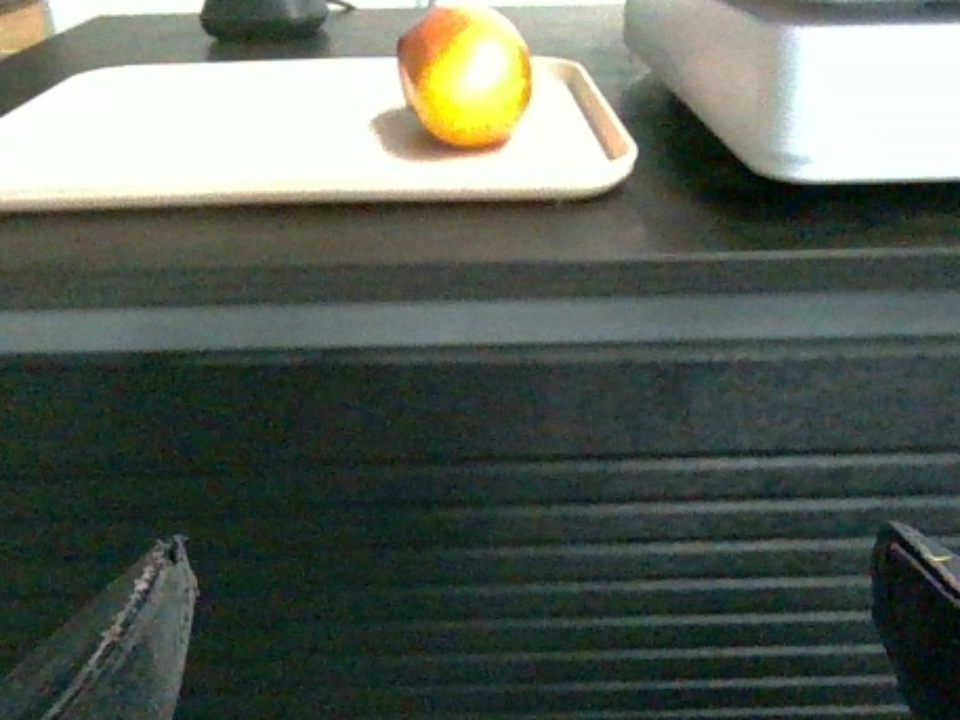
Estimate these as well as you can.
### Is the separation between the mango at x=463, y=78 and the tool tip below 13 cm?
No

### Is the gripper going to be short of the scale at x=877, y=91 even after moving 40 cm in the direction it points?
No

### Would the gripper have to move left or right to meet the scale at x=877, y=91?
Right

